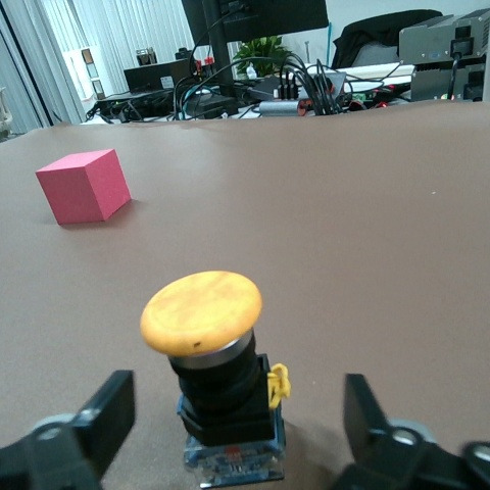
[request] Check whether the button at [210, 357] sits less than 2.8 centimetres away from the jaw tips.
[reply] no
